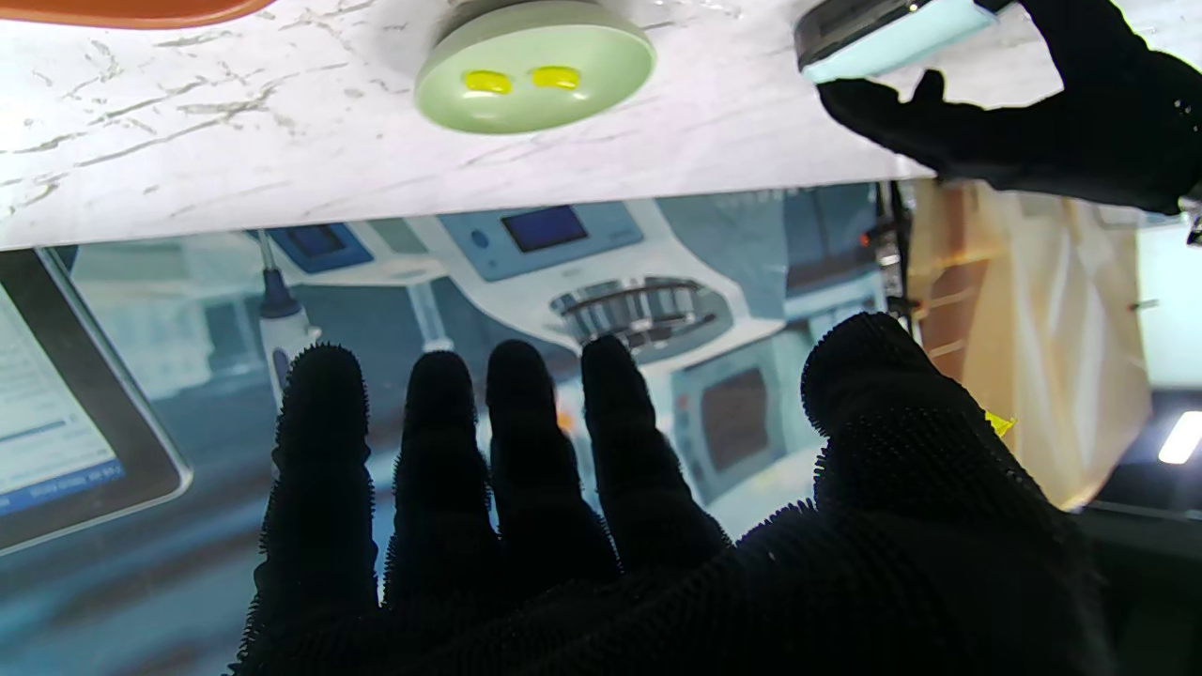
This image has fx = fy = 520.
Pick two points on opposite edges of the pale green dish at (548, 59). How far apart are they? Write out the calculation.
True size ≈ 9.1 cm
Edges: (415, 90), (650, 43)
Size in pixels = √((650 - 415)² + (90 - 43)²) = 240 px
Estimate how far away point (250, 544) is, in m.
0.53
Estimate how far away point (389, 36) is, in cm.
18.8
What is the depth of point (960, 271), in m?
1.43
